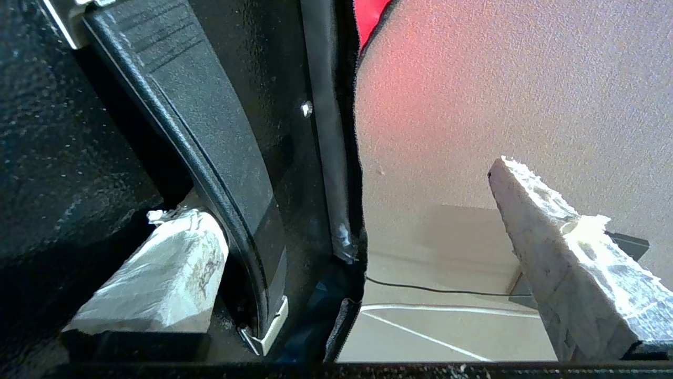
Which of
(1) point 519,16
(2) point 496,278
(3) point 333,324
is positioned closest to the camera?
(3) point 333,324

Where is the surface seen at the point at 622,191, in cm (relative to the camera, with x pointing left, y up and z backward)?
(-28.1, -0.1, -33.1)

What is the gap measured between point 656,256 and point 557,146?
16.3 cm

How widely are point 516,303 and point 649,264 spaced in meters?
0.196

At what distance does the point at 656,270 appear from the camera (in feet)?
1.189

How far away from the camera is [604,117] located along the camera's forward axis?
300 millimetres

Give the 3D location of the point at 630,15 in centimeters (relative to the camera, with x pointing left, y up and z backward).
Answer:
(-21.8, 13.0, -25.0)

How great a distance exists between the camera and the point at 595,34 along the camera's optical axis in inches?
10.55

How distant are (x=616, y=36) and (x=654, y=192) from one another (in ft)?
0.511

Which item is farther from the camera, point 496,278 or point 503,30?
point 496,278

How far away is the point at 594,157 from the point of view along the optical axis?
32.7 cm

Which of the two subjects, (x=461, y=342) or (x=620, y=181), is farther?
(x=461, y=342)

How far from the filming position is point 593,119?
30.7 cm

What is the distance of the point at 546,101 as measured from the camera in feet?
1.050

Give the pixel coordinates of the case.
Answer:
[210,116]

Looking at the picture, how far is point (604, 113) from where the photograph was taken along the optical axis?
29.9cm

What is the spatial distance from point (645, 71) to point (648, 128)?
51mm

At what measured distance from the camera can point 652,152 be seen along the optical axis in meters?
0.297
